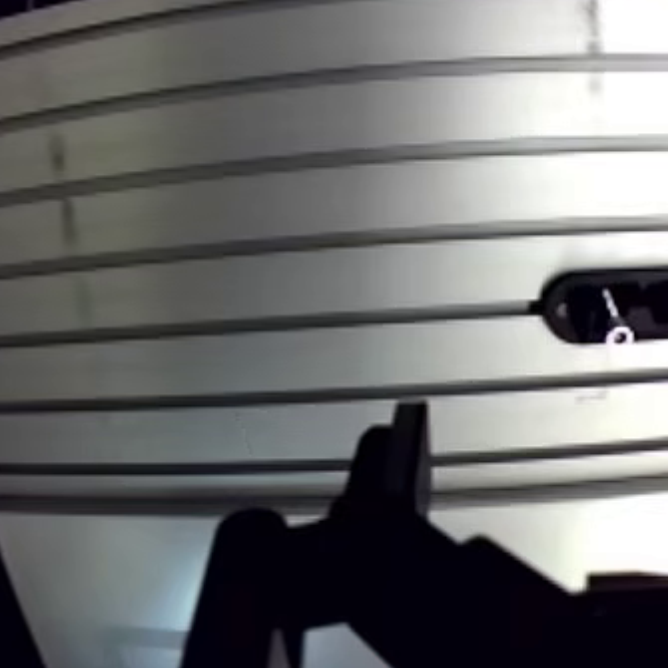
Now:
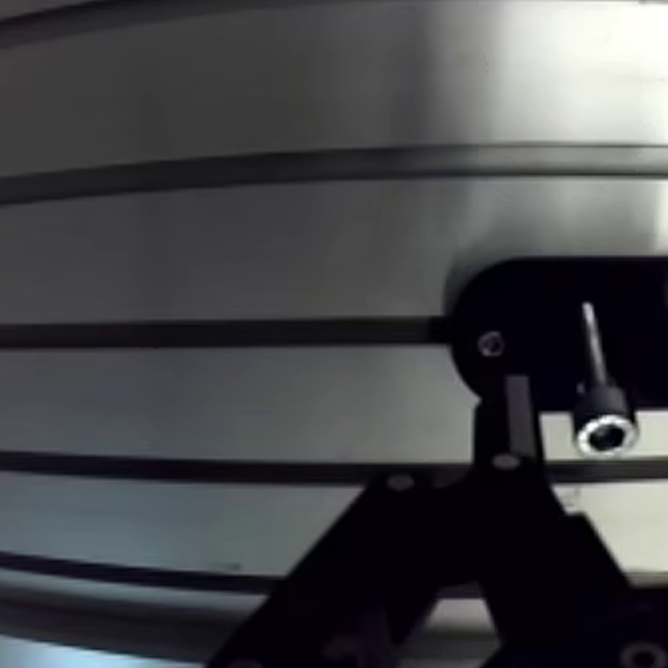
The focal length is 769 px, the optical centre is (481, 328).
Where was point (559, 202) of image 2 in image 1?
[588, 244]
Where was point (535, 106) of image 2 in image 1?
[577, 201]
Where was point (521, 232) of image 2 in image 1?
[572, 259]
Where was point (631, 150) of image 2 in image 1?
[618, 219]
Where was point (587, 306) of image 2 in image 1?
[605, 290]
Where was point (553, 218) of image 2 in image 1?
[586, 251]
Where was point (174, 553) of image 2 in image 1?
hidden
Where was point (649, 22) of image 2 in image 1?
[626, 160]
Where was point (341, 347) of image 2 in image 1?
[488, 318]
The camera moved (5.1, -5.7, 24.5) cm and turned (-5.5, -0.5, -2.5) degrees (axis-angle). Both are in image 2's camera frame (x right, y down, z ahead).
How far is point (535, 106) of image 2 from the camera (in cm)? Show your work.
Same point in image 1: (577, 201)
Lens distortion: too large to triangulate
Depth by eye: about 20.0 cm
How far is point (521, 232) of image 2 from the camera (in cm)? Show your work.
Same point in image 1: (572, 259)
Lens distortion: small
Without the rotation = (572, 259) rotated by (5.5, 0.5, 2.5) degrees = (585, 188)
Disparity in x = 585 - 521 = 64 px
Pixels from centre = 585 - 481 = 104 px
Depth = (focal length * move right - pixels from centre * move ahead) / disparity = (769 * 5.1 - 104 * 24.5) / 64 = (3921.9 - 2548) / 64 = 1373.9 / 64 = 21.5 cm
